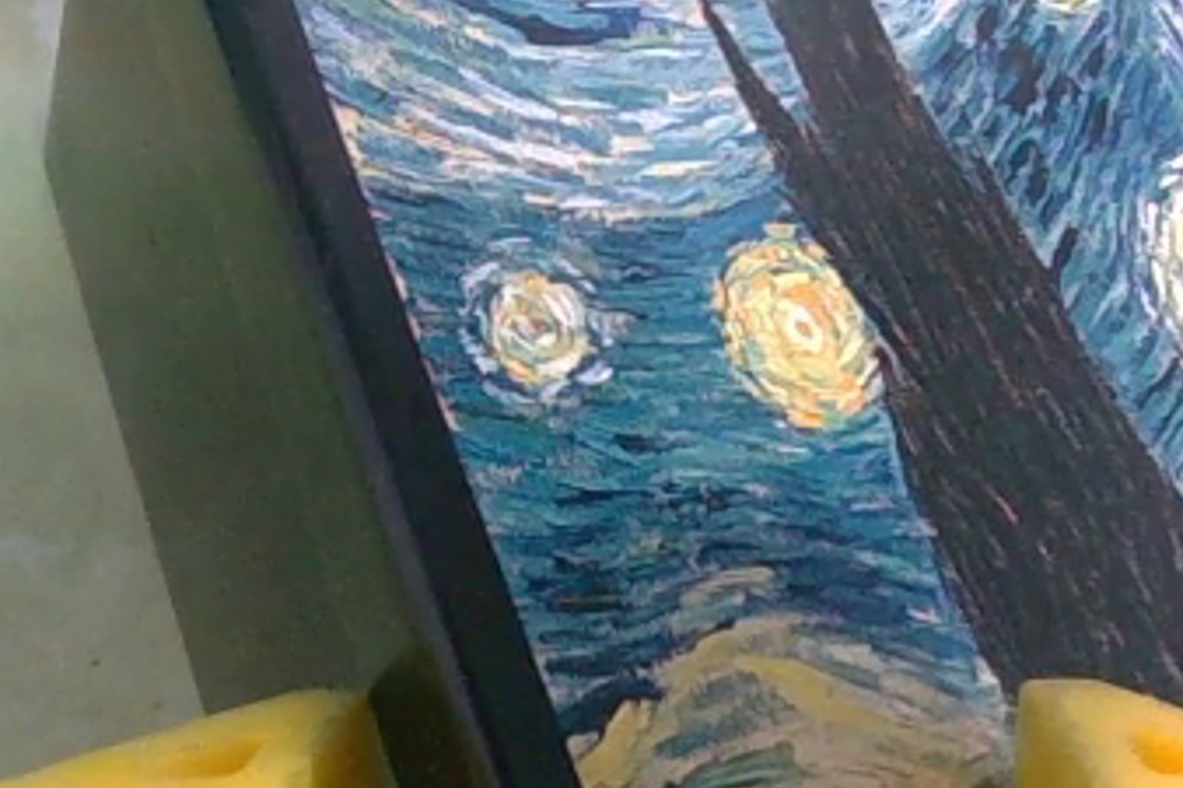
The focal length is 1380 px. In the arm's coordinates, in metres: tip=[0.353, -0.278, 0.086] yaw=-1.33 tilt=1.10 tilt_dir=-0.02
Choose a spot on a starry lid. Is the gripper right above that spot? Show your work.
Starry lid: pixel (950, 176)
Going straight down, the gripper lands at: (684, 674)
Gap right in the image ~ 0.019 m
Gap up in the image ~ 0.040 m
Image right, in the arm's axes = (cos(yaw), sin(yaw)) = (cos(-1.33), sin(-1.33)) = (0.238, -0.971)
Image up, in the arm's axes = (-sin(yaw), cos(yaw)) = (0.971, 0.238)
Move = gap right * image right + gap up * image up = 0.019 * (0.238, -0.971) + 0.040 * (0.971, 0.238) = (0.043, -0.009) m
New position = tip + move = (0.353, -0.278) + (0.043, -0.009) = (0.396, -0.287) m
Distance to move = sqrt(0.043**2 + (-0.009)**2) = 0.044 m
Lined up (within 0.02 m)? 0.044 >= 0.02, so no
